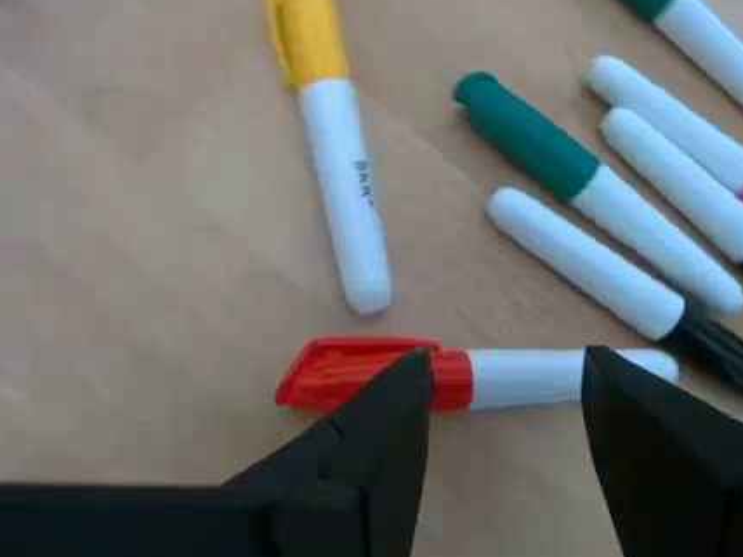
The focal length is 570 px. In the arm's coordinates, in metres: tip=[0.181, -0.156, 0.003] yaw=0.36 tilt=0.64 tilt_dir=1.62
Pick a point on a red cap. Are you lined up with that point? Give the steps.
Red cap: at (450, 380)
Spot straight below the gripper: (480, 372)
Gap right in the image ≈ -0.007 m
Gap up in the image ≈ -0.002 m
Image right, in the arm's axes = (cos(yaw), sin(yaw)) = (cos(0.36), sin(0.36)) = (0.936, 0.352)
Image up, in the arm's axes = (-sin(yaw), cos(yaw)) = (-0.352, 0.936)
Move = gap right · image right + gap up · image up = -0.007 · (0.936, 0.352) + (-0.002) · (-0.352, 0.936) = (-0.006, -0.004) m
New position = tip + move = (0.181, -0.156) + (-0.006, -0.004) = (0.175, -0.160) m
Length of the move = √((-0.006)² + (-0.004)²) = 0.007 m
Lined up (within 0.02 m)? 0.007 < 0.02, so yes
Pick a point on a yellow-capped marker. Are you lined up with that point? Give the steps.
Yellow-capped marker: at (328, 165)
Spot straight below the gripper: (480, 372)
Gap right in the image ≈ -0.034 m
Gap up in the image ≈ 0.046 m
Image right, in the arm's axes = (cos(yaw), sin(yaw)) = (cos(0.36), sin(0.36)) = (0.936, 0.352)
Image up, in the arm's axes = (-sin(yaw), cos(yaw)) = (-0.352, 0.936)
Move = gap right · image right + gap up · image up = -0.034 · (0.936, 0.352) + 0.046 · (-0.352, 0.936) = (-0.048, 0.031) m
New position = tip + move = (0.181, -0.156) + (-0.048, 0.031) = (0.133, -0.125) m
Length of the move = √((-0.048)² + 0.031²) = 0.057 m
Lined up (within 0.02 m)? 0.057 ≥ 0.02, so no
